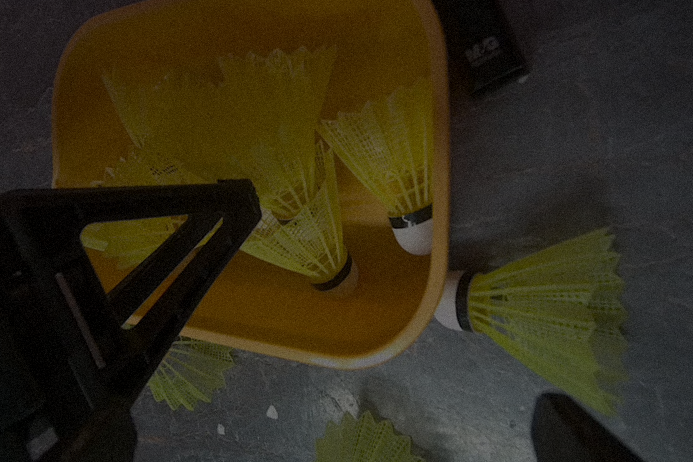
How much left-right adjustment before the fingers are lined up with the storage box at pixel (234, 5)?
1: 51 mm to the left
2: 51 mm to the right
1

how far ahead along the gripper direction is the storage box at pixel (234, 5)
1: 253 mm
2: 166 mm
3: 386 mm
2

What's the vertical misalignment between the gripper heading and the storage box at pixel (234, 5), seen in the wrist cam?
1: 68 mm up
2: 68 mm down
1

